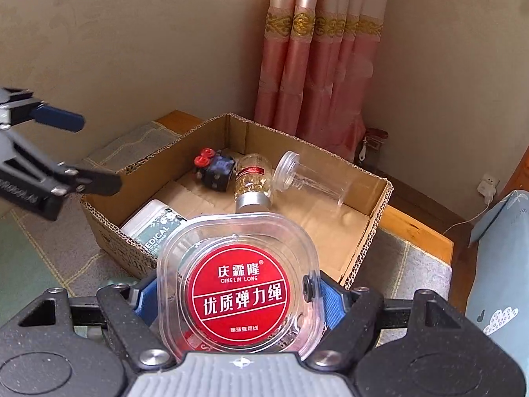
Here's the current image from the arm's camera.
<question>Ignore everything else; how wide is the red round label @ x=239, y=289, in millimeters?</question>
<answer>40</answer>
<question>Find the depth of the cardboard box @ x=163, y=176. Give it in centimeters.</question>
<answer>35.9</answer>
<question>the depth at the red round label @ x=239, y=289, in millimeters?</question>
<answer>109</answer>
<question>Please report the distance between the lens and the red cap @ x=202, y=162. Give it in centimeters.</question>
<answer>36.8</answer>
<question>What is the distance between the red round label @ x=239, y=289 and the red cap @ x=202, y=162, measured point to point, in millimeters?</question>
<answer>277</answer>
